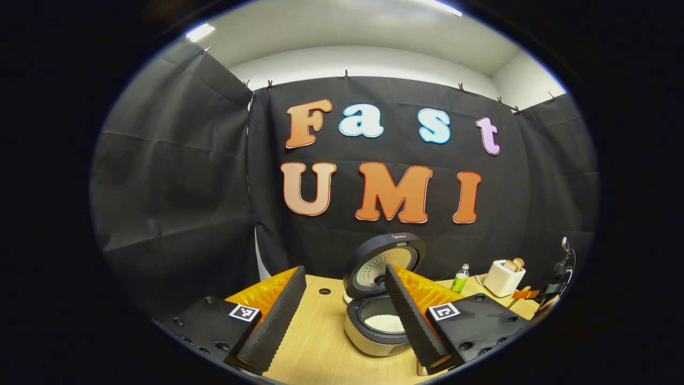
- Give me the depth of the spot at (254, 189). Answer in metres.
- around 1.020 metres
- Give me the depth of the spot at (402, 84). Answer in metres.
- around 0.794 metres
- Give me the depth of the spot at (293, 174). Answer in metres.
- around 0.955 metres
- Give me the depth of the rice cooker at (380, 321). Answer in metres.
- around 0.409 metres
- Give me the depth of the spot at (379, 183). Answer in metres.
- around 0.831 metres
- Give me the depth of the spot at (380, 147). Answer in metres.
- around 0.835 metres
